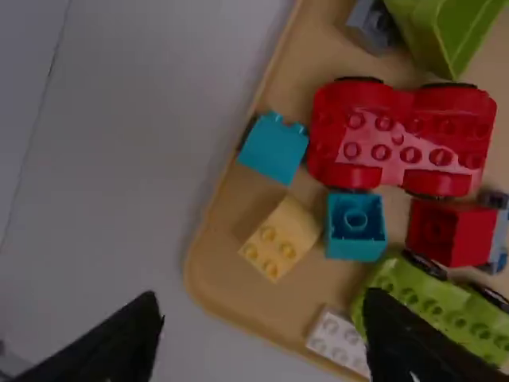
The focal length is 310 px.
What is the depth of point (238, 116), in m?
0.201
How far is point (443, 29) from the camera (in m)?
0.164
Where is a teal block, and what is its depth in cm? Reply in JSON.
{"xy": [355, 227], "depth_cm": 18.1}
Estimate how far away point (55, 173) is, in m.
0.226
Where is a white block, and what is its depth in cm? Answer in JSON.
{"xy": [338, 343], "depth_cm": 21.5}
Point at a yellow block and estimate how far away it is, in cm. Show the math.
Location: (280, 239)
Endpoints: (257, 269), (307, 211)
Span in pixels = √((307 − 257)² + (269 − 211)²) = 77 px
True span ≈ 4.9 cm
Depth = focal length × true span ÷ span in pixels = 310 × 4.9 ÷ 77 = 19.7 cm
